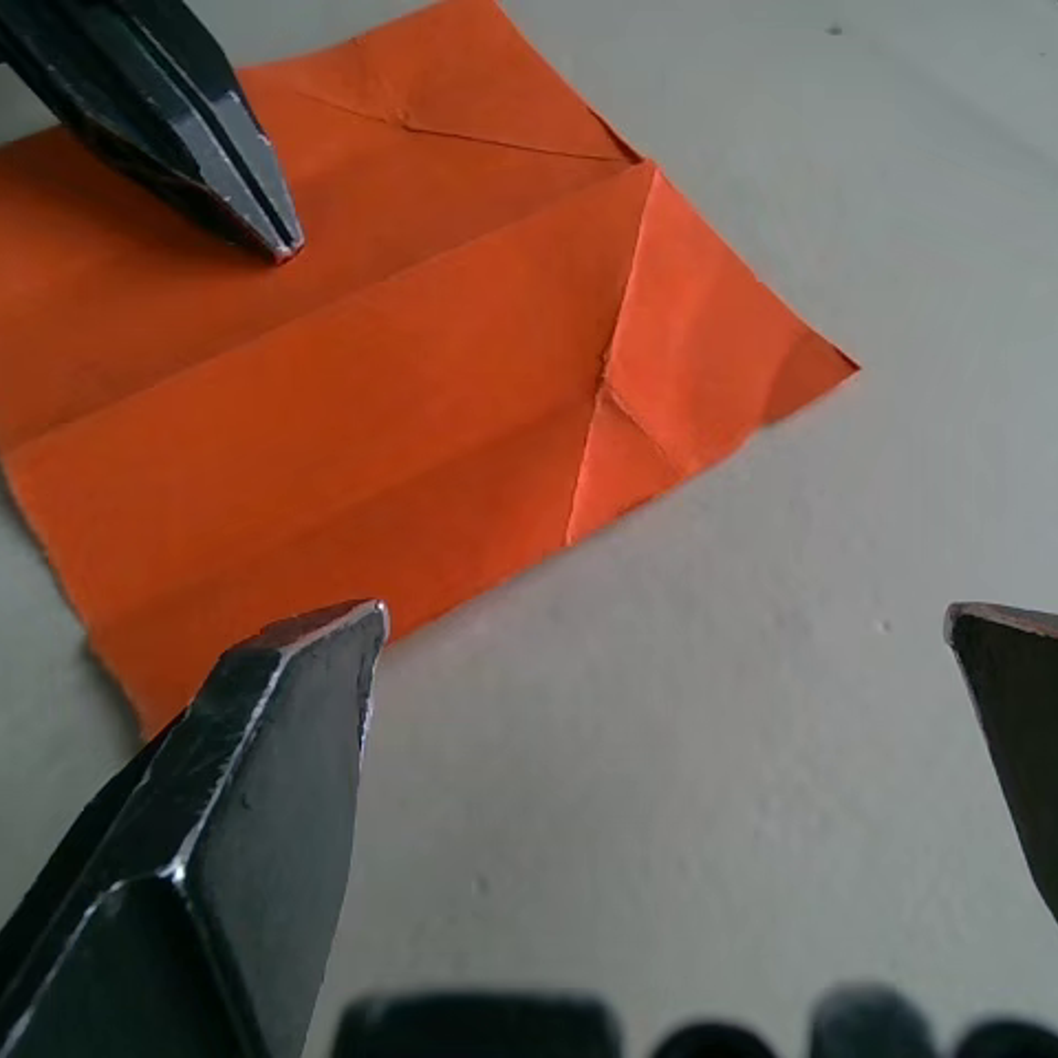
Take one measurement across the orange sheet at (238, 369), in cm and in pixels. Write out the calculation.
Actual size ≈ 14.1 cm
Edge pixels: (10, 484), (650, 163)
Size in pixels = √((650 − 10)² + (484 − 163)²) = 716 px
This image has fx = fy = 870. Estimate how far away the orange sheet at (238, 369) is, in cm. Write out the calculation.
Distance from the camera = focal length × actual size / size in pixels = 870 × 14.1 / 716 = 17.1 cm
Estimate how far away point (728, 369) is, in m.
0.169
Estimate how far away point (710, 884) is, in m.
0.122
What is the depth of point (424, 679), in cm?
13.3
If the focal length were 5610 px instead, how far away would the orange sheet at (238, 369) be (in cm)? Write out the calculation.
Distance from the camera = focal length × actual size / size in pixels = 5610 × 14.1 / 716 = 110.5 cm
